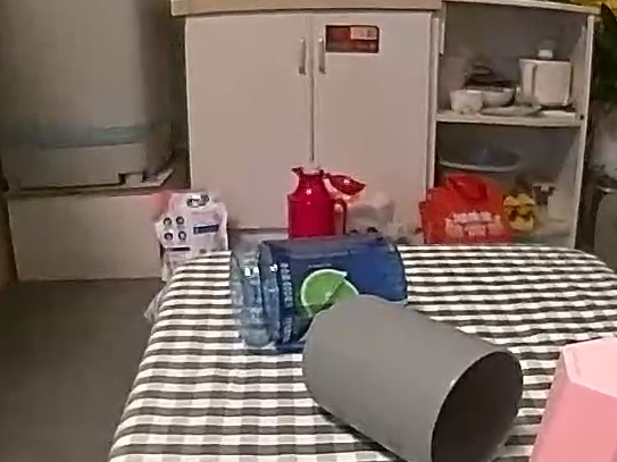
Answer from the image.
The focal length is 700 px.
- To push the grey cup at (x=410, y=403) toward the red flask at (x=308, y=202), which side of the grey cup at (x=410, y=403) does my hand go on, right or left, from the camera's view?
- right
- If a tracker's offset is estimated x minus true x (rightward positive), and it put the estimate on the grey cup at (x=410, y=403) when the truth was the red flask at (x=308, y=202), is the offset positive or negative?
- positive
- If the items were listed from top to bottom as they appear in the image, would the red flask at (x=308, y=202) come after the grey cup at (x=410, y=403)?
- no
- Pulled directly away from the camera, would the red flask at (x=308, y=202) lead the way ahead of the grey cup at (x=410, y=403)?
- yes
